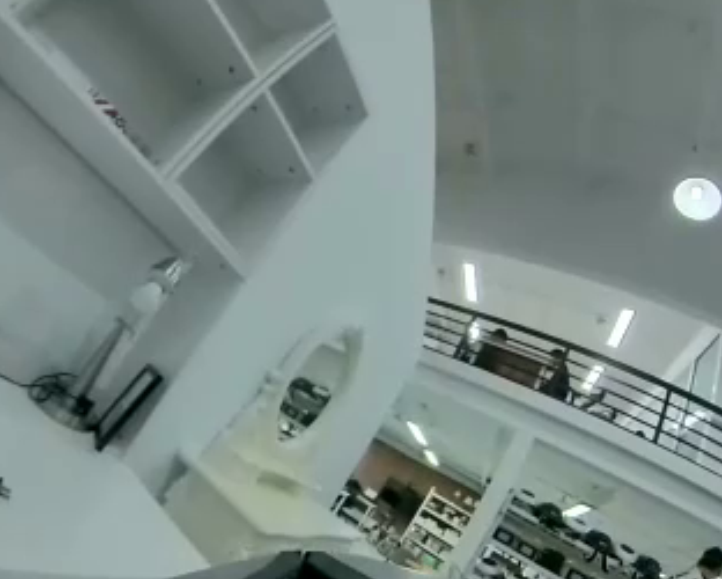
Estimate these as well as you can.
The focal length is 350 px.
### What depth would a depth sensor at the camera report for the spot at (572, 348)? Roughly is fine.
4.1 m

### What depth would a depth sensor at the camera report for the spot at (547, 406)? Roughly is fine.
3.4 m

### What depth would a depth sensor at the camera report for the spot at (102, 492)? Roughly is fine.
0.4 m

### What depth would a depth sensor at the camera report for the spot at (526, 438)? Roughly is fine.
3.4 m

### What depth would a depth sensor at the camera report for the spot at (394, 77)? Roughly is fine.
1.5 m

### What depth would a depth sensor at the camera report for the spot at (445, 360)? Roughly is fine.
4.1 m

